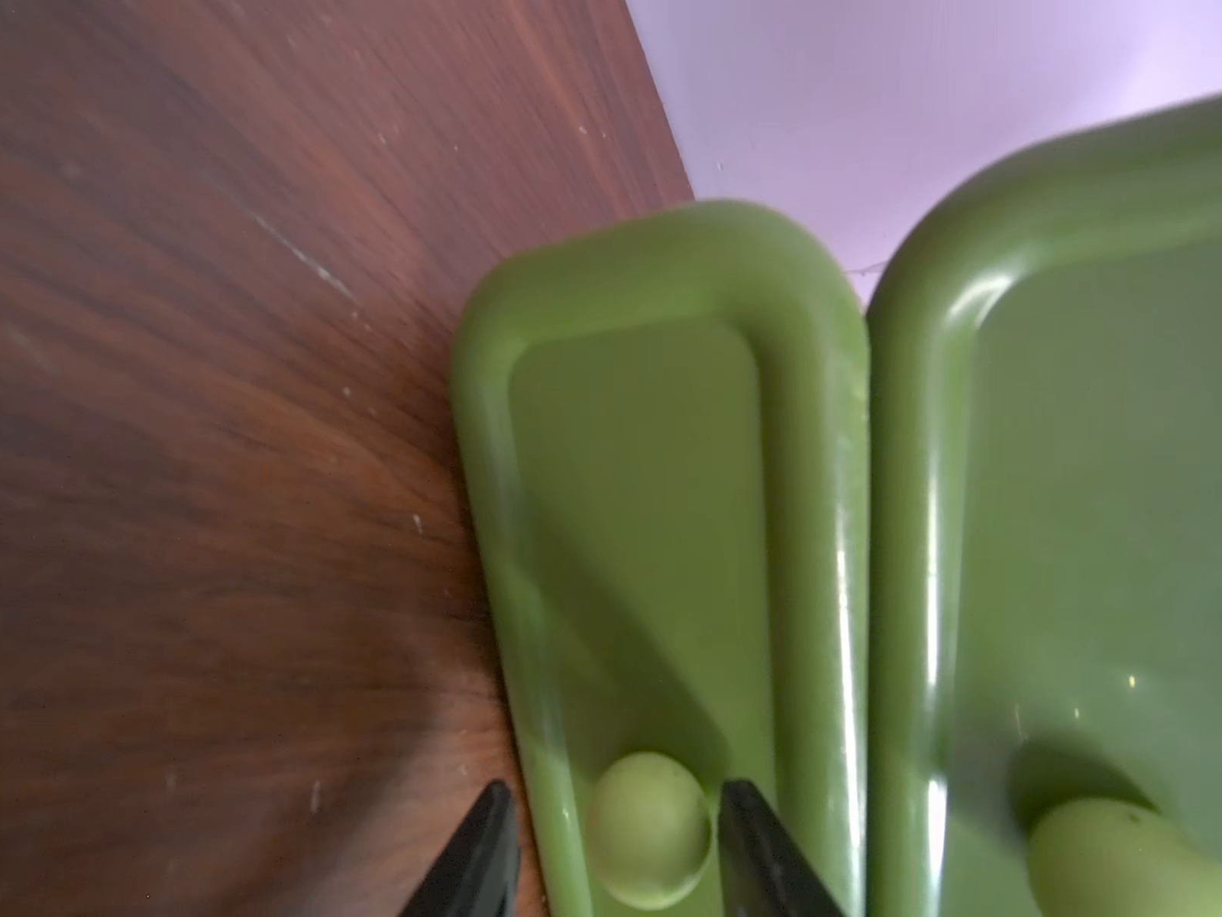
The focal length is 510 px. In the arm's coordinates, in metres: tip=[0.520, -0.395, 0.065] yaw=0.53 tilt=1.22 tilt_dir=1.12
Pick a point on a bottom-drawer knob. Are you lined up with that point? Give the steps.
Bottom-drawer knob: at (646, 830)
Spot straight below the gripper: (614, 787)
Error right in the picture ≈ -0.002 m
Error up in the picture ≈ -0.005 m
Picture right, in the arm's axes = (cos(yaw), sin(yaw)) = (cos(0.53), sin(0.53)) = (0.863, 0.506)
Picture up, in the arm's axes = (-sin(yaw), cos(yaw)) = (-0.506, 0.863)
Move = error right × picture right + error up × picture up = -0.002 × (0.863, 0.506) + (-0.005) × (-0.506, 0.863) = (0.001, -0.005) m
Target = tip + move = (0.520, -0.395) + (0.001, -0.005) = (0.521, -0.400) m
Length of the move = √(0.001² + (-0.005)²) = 0.005 m
Lined up (within 0.02 m)? 0.005 < 0.02, so yes
